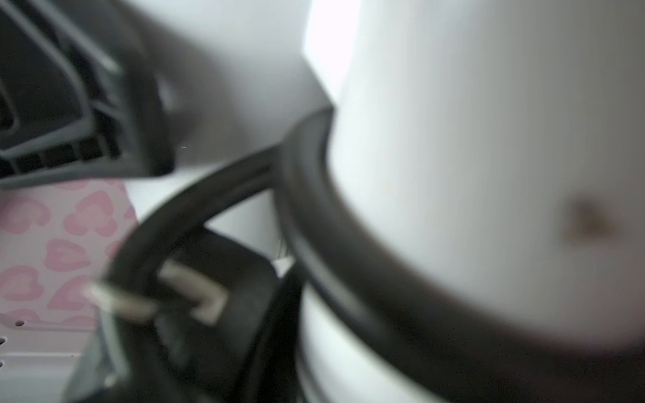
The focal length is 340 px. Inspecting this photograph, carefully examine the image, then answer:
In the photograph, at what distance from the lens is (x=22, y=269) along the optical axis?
546mm

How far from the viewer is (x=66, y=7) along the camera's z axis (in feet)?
0.166

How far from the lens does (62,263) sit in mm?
566

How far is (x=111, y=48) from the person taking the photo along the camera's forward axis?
5.0 centimetres

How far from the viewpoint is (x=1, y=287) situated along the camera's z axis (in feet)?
1.777

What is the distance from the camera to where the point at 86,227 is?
563mm
